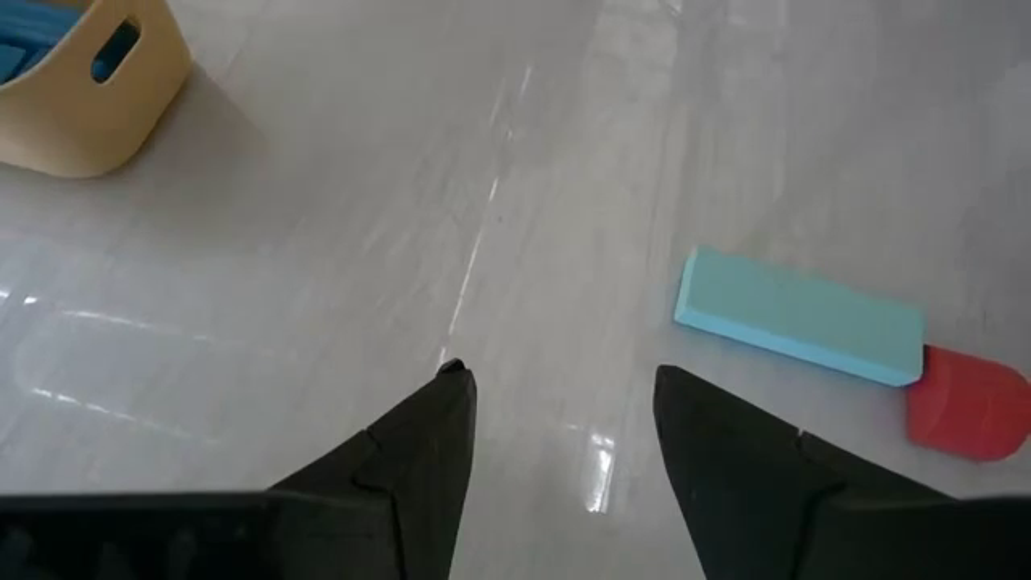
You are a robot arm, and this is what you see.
Facing the lens head-on, would the red block at (968, 400) be off to your left or right?
left
Trimming the image upward from its lower edge, which of the pale mint-teal bar or the red block at (968, 400) is the first to be trimmed off?
the red block
After a horizontal mirror of the image, is the red block at (968, 400) found to the right or left of the pale mint-teal bar?
left
Turn the image a quarter turn anticlockwise: which of the pale mint-teal bar or the red block at (968, 400) is then nearer the left-hand edge?
the pale mint-teal bar
If someone looks at this photo as it is, which side, right or left, should they search for the pale mint-teal bar?
right
